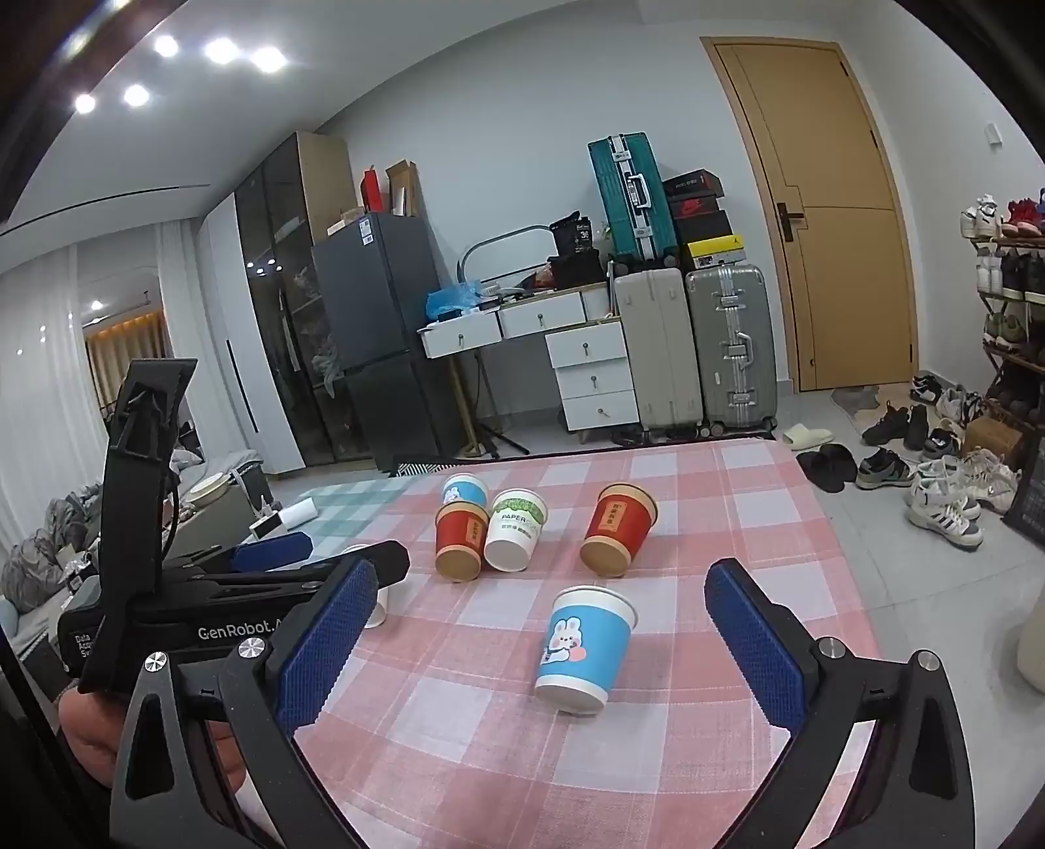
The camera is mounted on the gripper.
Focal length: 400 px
When the red cup seen at (626, 514) is moved over to the blue cup seen at (593, 623), does it end up farther from the camera or closer to it?
=> closer
To be at the blue cup seen at (593, 623), must the green-print cup seen at (520, 511) go farther from the camera or closer to it?
=> closer
Is the red cup seen at (626, 514) skinnier than 3.7cm? Answer yes or no.
=> no
Estimate the width of the green-print cup seen at (520, 511): is it below 3.2cm? Answer yes or no.
=> no
